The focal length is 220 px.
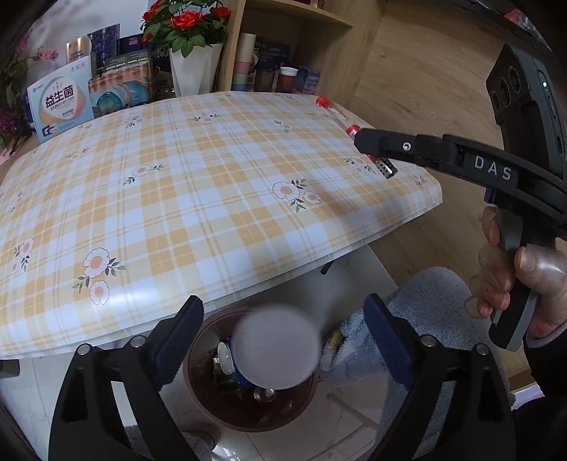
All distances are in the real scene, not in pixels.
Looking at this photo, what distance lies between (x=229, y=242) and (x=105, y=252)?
15.2 cm

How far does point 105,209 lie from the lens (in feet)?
0.730

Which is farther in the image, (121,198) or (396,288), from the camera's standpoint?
(396,288)

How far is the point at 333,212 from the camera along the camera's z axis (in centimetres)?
29.9

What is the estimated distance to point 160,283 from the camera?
0.624ft

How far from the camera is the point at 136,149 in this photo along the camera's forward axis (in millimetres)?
310

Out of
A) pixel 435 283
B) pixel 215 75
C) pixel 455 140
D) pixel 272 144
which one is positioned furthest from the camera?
pixel 215 75

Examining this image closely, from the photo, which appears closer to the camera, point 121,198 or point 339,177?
point 121,198

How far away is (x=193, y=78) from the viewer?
494mm

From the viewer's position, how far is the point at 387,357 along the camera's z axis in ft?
0.251

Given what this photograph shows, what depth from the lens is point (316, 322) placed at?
701mm

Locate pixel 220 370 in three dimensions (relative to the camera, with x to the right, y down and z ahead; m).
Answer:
(-0.170, 0.370, 0.502)

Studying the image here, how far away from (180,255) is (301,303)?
1.931 ft

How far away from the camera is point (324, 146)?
0.425 m

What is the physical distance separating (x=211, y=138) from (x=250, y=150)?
81 mm

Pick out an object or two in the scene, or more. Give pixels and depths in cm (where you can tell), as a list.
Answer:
- grey-blue rug (429, 301): 28.7 cm
- lighter (337, 114)
- blurred white paper cup (276, 346)
- brown trash bin (198, 390): 32.5 cm

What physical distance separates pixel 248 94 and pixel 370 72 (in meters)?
0.514

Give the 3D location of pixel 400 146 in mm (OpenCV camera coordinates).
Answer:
(74, -56, 115)
